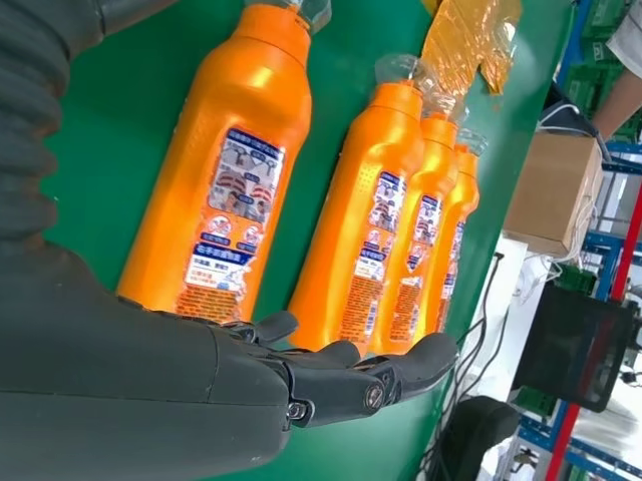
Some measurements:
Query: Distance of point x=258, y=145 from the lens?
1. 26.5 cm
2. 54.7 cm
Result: 1. 26.5 cm
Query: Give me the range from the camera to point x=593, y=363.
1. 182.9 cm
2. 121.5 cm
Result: 1. 182.9 cm
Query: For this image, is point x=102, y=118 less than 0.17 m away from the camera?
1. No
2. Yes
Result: 1. No
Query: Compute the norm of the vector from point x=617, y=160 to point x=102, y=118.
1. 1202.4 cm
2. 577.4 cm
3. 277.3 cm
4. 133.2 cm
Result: 3. 277.3 cm
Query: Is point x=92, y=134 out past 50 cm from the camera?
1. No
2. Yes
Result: 1. No
